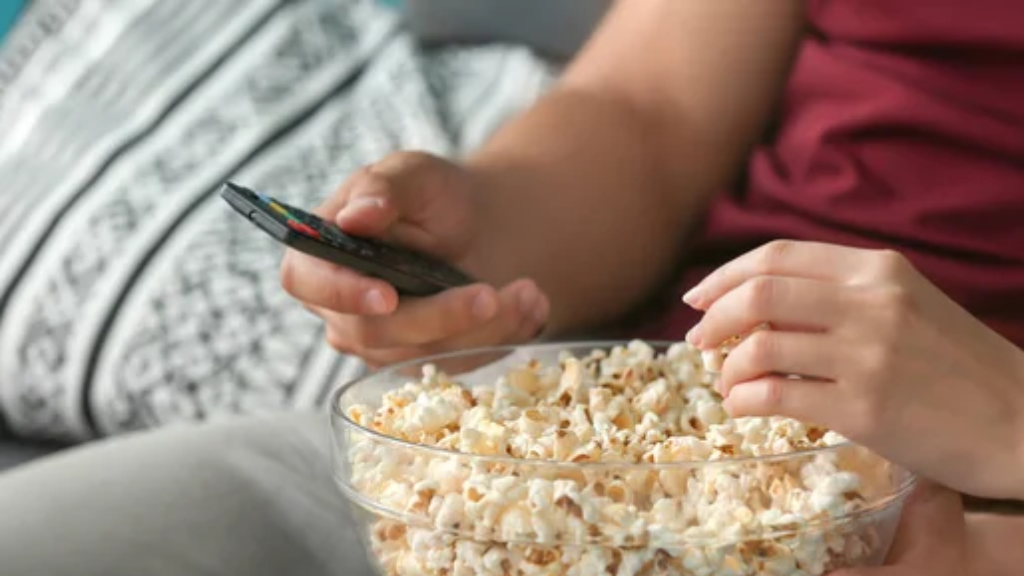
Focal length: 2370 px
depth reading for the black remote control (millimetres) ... 1018
